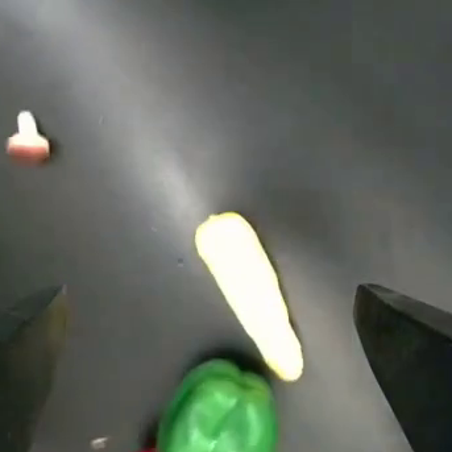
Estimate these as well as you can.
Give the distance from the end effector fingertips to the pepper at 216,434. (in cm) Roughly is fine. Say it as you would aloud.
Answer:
Nineteen centimetres.
